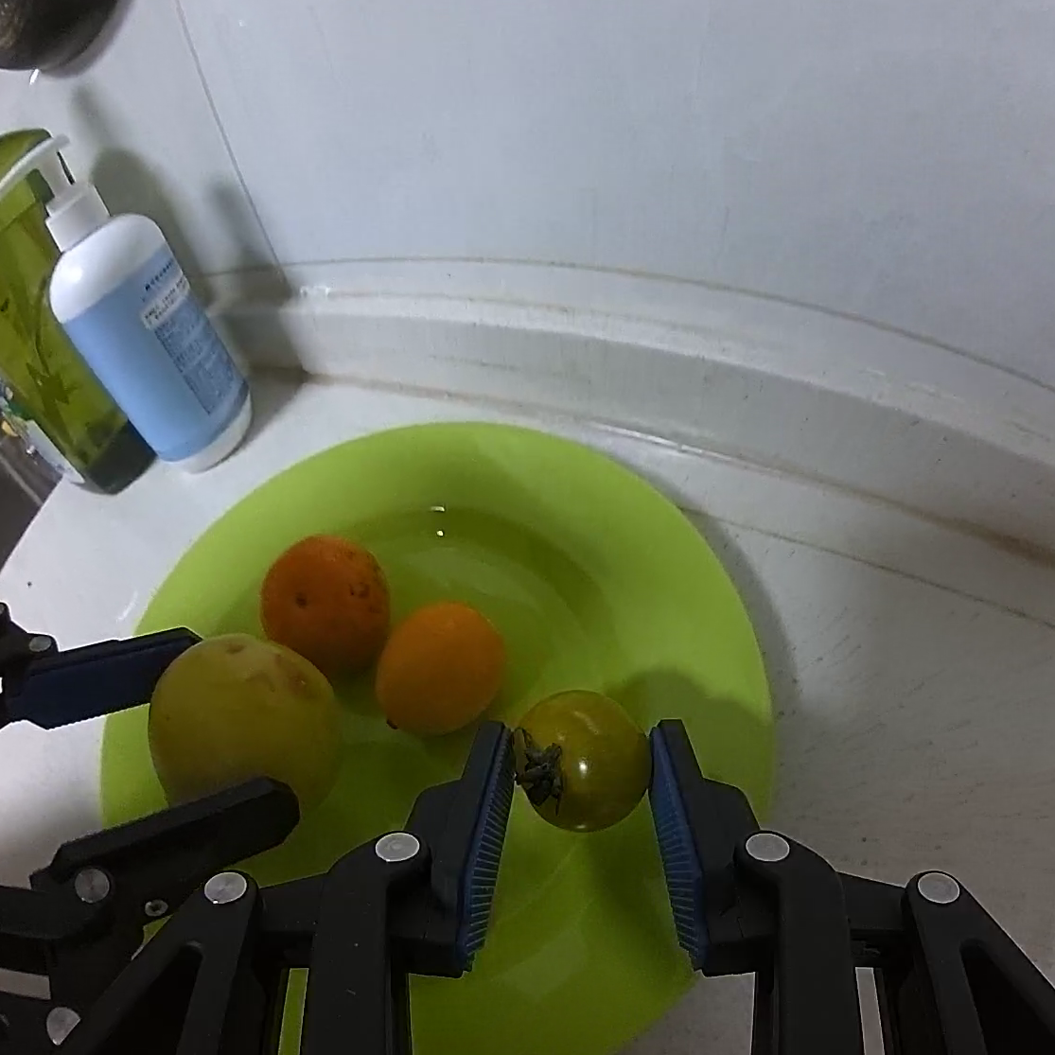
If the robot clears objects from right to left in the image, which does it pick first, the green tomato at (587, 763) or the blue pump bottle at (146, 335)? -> The green tomato.
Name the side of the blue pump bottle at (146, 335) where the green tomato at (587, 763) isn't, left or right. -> Left.
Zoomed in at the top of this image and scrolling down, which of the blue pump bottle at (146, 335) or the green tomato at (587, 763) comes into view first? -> The blue pump bottle.
